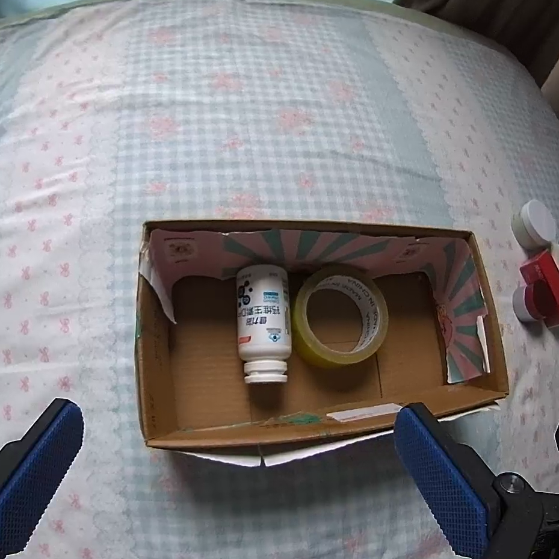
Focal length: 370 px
(1) Grasp planning: width of the white pill bottle?
1) 4.7 cm
2) 7.4 cm
3) 11.5 cm
4) 18.0 cm
Solution: 1
(2) Camera distance of the red box at <549, 290>?
1) 68.1 cm
2) 38.1 cm
Solution: 2
(3) Work out whether the open cardboard box at <361, 420> or the white pill bottle is the more distant one.
1) the open cardboard box
2) the white pill bottle
Solution: 2
(4) If I'm looking through this camera, how far away is the yellow tape roll?
1) 24.0 cm
2) 38.2 cm
Solution: 2
